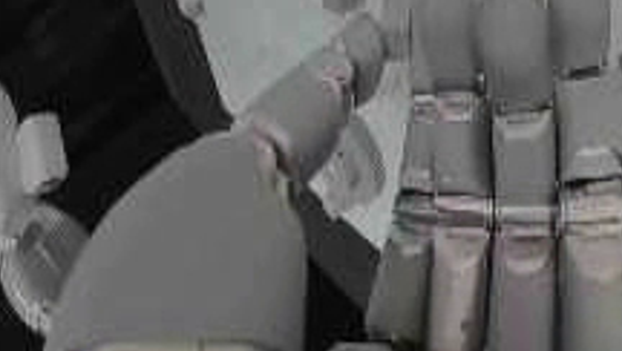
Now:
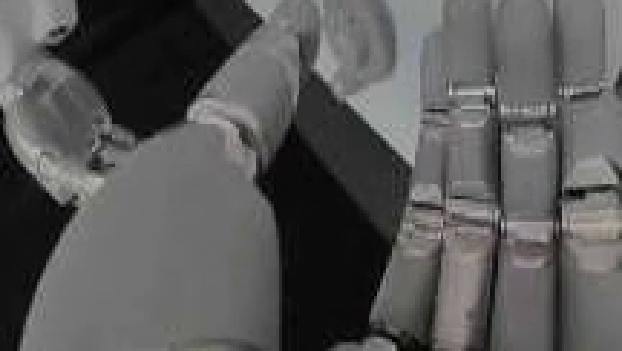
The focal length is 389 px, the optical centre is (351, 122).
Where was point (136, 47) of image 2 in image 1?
[118, 146]
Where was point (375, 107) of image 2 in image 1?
[366, 220]
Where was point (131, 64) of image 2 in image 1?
[113, 164]
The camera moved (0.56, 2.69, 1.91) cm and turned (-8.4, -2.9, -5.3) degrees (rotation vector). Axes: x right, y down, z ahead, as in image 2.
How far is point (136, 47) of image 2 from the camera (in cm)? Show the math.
Match in image 1: (118, 146)
Lens distortion: too large to triangulate
Depth by eye ≈ 146.6 cm
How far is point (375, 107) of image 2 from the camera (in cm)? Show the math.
Match in image 1: (366, 220)
Lens distortion: too large to triangulate
Depth by eye ≈ 28.9 cm
